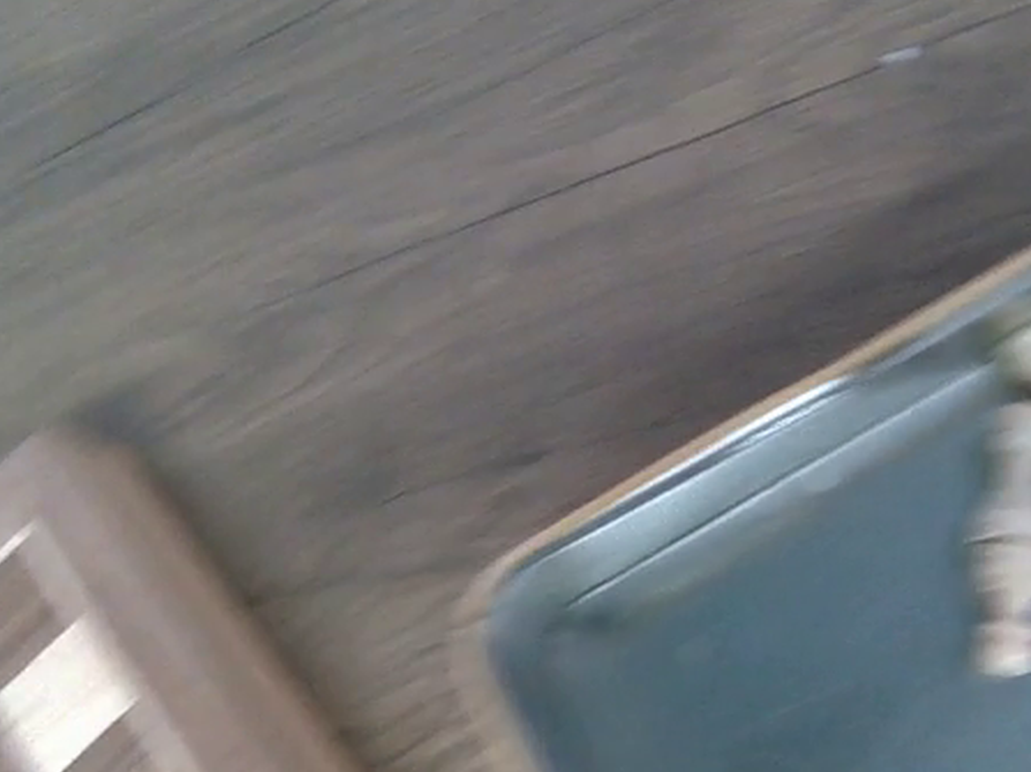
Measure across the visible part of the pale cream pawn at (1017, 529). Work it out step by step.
True size ≈ 6.1 cm
Edge pixels: (1017, 404), (1017, 674)
Apparent size = 674 - 404 = 270 px
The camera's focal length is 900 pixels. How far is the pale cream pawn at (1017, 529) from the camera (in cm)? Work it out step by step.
Distance = focal length · true size / apparent size = 900 · 6.1 / 270 = 20.3 cm
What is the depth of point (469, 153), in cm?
26.6
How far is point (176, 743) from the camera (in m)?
0.213
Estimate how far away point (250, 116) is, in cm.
28.8
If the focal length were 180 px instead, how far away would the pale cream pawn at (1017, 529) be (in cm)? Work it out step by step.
Distance = focal length · true size / apparent size = 180 · 6.1 / 270 = 4.1 cm
